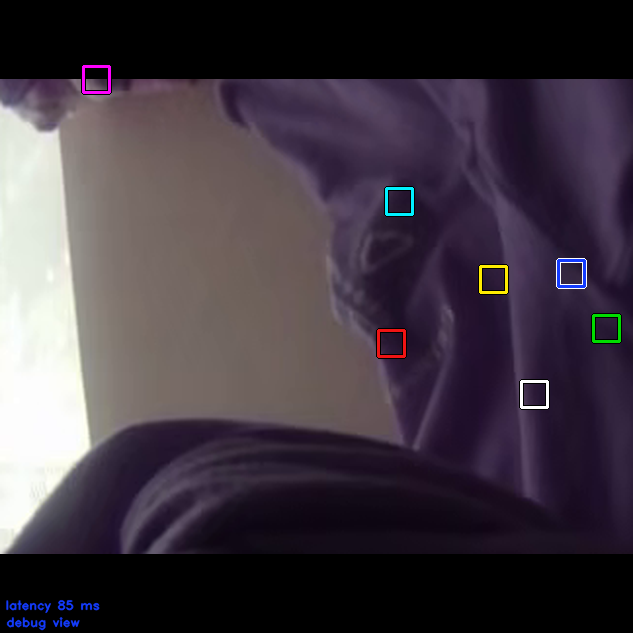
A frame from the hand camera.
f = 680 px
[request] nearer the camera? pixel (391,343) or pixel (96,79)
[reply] pixel (391,343)
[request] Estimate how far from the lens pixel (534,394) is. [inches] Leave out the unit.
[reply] 7.2
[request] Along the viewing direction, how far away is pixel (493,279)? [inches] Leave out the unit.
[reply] 9.0
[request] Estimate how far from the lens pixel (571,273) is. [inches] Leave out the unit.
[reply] 7.0
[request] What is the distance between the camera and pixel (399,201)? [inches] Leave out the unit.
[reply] 10.0
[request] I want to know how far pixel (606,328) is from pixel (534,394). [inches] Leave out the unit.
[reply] 1.1
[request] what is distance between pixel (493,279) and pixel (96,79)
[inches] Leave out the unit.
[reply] 10.5
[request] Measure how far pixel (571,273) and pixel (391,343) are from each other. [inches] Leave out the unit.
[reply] 3.3
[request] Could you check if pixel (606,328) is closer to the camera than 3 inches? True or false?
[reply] False.
